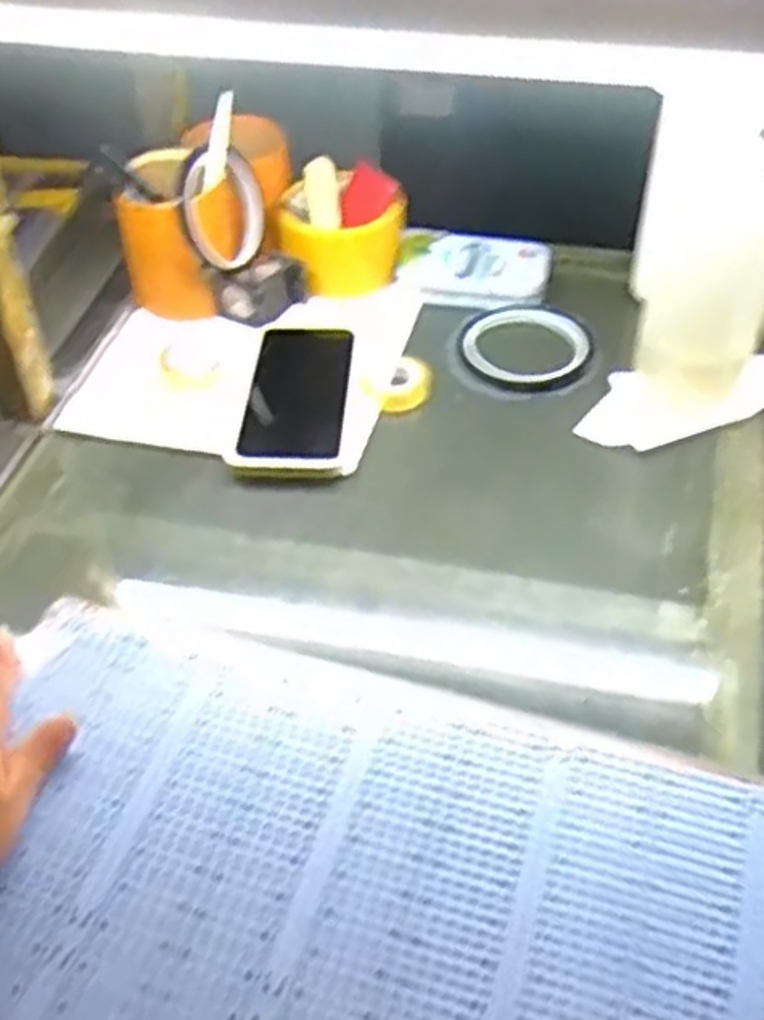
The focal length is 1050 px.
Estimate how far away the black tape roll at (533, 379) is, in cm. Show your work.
Opposite edges: (457, 348), (593, 348)
Physical span across the view ~ 9.5 cm
Span in pixels = 593 - 457 = 136 px
Depth = focal length * physical span / span in pixels = 1050 * 9.5 / 136 = 73.3 cm
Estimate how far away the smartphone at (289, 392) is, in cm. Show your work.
Opposite edges: (289, 326), (289, 474)
Physical span across the view ~ 10.0 cm
Span in pixels = 474 - 326 = 148 px
Depth = focal length * physical span / span in pixels = 1050 * 10.0 / 148 = 70.9 cm
